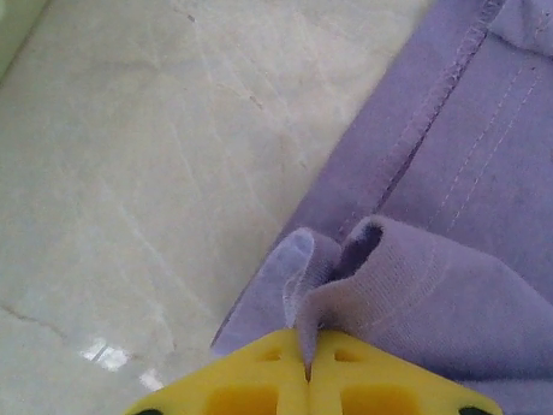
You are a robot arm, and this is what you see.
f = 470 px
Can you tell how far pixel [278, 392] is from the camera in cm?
7.1 cm
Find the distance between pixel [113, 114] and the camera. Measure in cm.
14.5 cm
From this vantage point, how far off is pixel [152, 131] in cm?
14.5 cm
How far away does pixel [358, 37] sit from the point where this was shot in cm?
13.9 cm
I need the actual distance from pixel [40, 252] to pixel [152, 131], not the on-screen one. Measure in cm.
5.1 cm
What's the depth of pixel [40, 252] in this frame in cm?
15.0 cm
